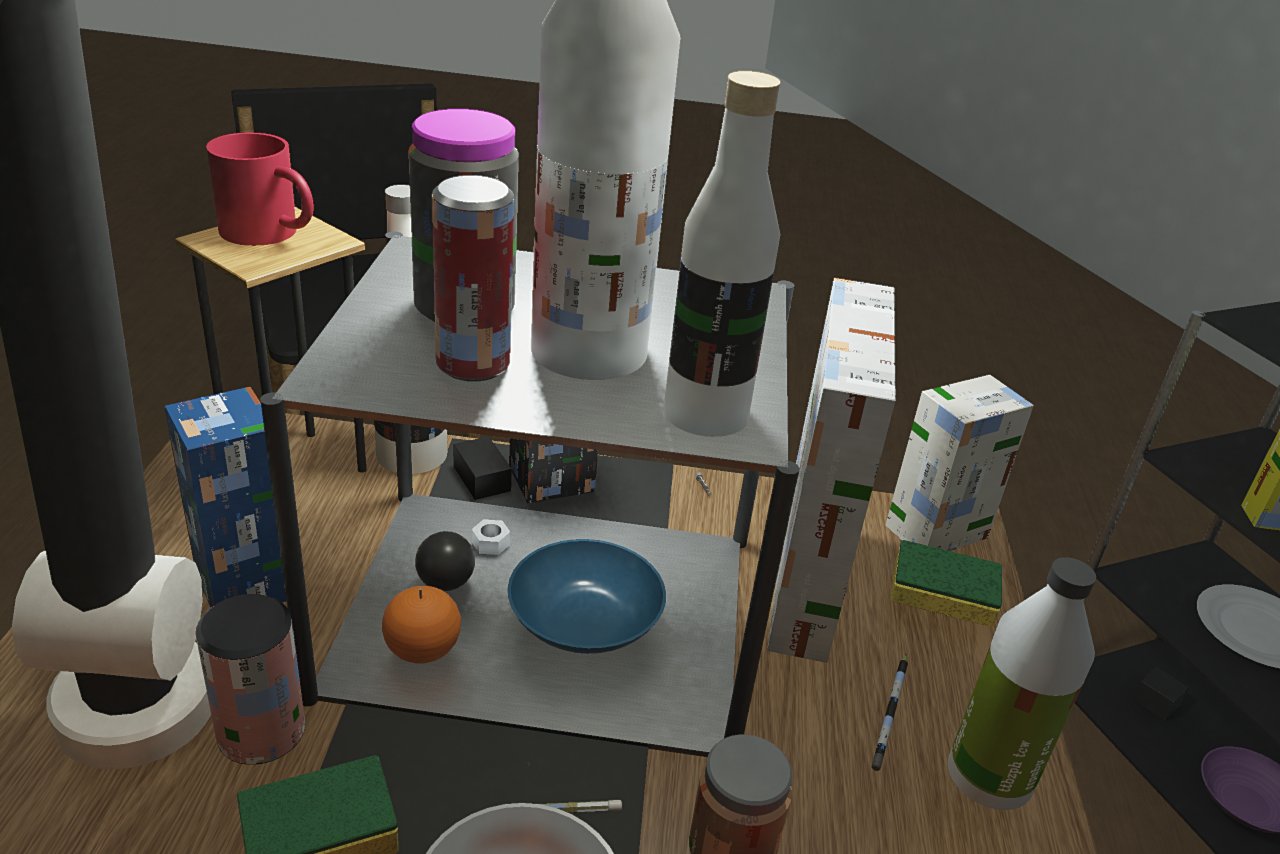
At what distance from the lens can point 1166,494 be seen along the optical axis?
278.1 centimetres

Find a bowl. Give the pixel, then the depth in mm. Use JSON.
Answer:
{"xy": [586, 595], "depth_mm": 996}

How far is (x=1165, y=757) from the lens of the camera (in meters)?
2.04

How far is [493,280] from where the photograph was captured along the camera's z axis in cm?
71.4

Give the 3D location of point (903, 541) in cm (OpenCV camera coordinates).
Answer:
(26.3, 11.4, 107.2)

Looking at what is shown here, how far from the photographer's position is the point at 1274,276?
10.739ft

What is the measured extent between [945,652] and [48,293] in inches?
30.66

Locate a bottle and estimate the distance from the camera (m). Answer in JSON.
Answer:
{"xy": [1025, 691], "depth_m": 0.780}

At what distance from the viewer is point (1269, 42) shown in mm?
3178

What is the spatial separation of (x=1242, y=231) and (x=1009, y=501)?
1.40 meters

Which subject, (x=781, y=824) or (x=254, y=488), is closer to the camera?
(x=781, y=824)

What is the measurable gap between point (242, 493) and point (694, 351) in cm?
42.3

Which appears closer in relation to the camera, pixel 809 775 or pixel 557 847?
pixel 557 847

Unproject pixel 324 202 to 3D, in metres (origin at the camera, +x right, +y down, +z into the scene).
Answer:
(-0.699, -0.497, 2.379)

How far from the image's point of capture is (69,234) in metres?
0.64

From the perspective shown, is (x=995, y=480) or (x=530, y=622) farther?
(x=995, y=480)

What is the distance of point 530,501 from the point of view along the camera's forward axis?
1.11m

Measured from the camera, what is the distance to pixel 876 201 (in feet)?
14.22

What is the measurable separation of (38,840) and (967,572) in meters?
0.81
